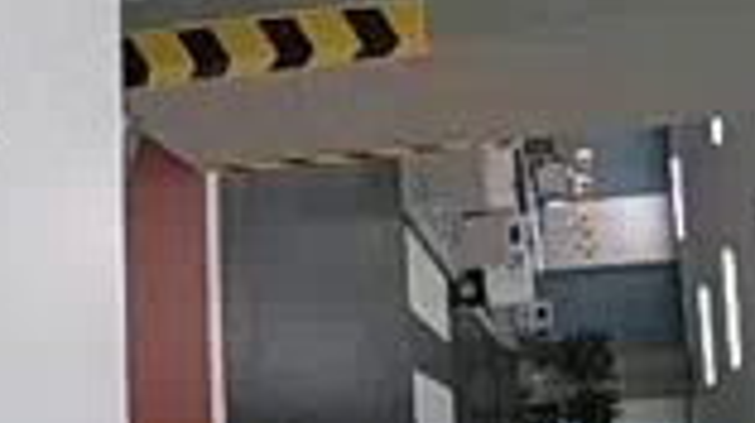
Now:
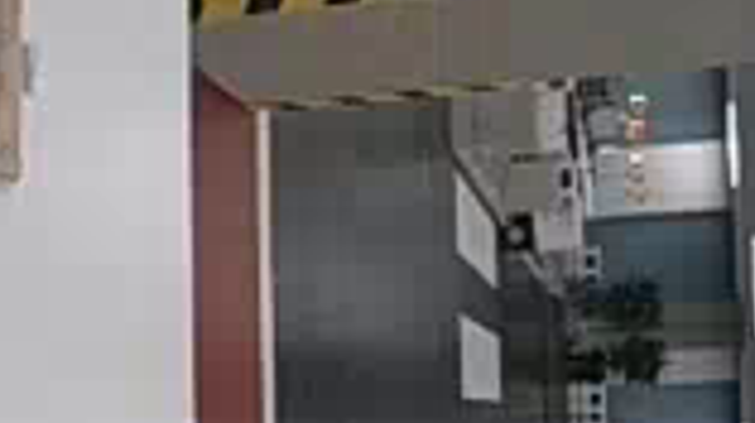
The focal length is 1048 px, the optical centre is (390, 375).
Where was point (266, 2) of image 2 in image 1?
[213, 67]
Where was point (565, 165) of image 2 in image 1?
[514, 221]
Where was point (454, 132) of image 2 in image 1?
[404, 190]
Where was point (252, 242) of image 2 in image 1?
[202, 303]
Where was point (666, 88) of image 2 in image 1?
[610, 145]
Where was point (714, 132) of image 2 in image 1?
[659, 186]
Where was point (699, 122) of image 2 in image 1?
[644, 177]
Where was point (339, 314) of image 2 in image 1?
[292, 372]
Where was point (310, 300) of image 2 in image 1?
[263, 358]
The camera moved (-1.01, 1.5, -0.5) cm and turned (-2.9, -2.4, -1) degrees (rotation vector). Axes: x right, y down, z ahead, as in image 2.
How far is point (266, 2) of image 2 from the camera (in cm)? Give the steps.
Same point in image 1: (213, 67)
Lens distortion: small
Without the rotation = (213, 67) rotated by (2.9, 2.4, 1) degrees = (261, 8)
Shift in y = 8 - 2 = 6 px, too small to triangulate
Depth ≈ 231.0 cm
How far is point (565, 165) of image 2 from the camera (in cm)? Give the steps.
Same point in image 1: (514, 221)
Lens distortion: small
Without the rotation = (514, 221) rotated by (2.9, 2.4, 1) degrees = (563, 168)
Shift in y = 168 - 165 = 3 px, too small to triangulate
Depth ≈ 878.8 cm
